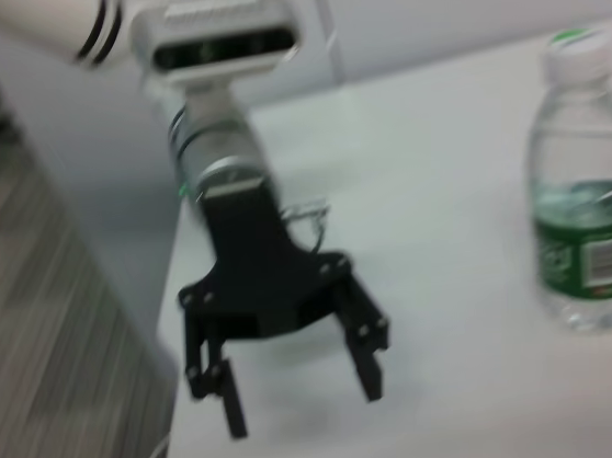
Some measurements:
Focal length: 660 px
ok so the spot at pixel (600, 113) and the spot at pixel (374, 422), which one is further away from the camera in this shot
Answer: the spot at pixel (374, 422)
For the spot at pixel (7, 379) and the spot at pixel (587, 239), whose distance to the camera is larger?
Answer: the spot at pixel (7, 379)
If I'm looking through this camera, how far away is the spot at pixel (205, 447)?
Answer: ~15.9 in
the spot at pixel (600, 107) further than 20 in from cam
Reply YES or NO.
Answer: NO
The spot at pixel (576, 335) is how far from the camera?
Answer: ~16.0 in
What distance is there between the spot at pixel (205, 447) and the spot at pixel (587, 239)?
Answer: ~9.9 in
